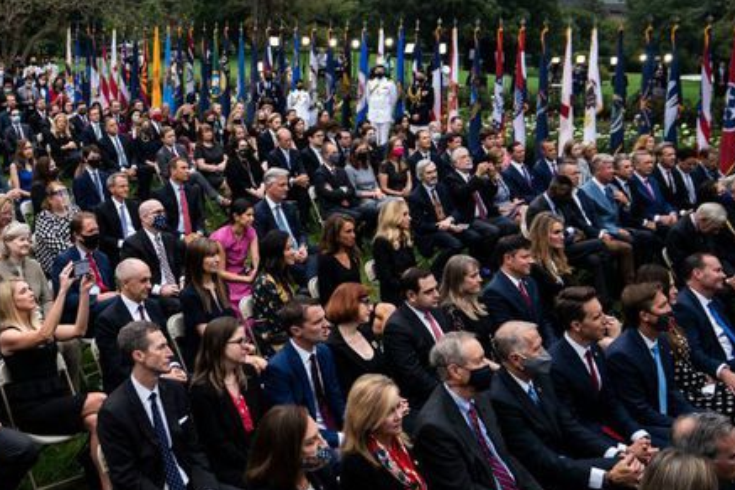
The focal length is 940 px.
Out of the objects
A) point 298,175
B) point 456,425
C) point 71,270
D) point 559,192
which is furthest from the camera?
point 298,175

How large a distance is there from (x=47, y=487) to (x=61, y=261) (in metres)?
2.23

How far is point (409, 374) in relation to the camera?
6221 millimetres

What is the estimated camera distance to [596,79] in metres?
15.7

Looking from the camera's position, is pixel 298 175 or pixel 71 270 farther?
pixel 298 175

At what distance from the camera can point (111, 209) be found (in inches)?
376

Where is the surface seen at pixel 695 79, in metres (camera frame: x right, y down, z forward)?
(12.66, -6.42, 37.60)

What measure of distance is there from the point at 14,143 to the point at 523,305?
405 inches

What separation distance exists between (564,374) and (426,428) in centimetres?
124

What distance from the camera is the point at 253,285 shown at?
8322mm

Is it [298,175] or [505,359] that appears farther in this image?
[298,175]

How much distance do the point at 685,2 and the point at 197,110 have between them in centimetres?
4779

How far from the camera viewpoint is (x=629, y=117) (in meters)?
24.8

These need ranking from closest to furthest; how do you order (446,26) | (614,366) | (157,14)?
(614,366) < (157,14) < (446,26)

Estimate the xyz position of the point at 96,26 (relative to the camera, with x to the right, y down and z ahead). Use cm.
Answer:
(-932, -753, 3154)

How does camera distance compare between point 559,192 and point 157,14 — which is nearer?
point 559,192

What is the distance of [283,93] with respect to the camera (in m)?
21.8

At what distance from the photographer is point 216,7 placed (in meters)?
50.1

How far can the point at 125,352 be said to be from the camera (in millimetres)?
5124

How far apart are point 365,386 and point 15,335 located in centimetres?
268

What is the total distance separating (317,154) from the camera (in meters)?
12.9

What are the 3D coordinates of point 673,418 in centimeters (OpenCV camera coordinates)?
(181, 103, 586)

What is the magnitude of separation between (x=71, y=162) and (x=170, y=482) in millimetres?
10077
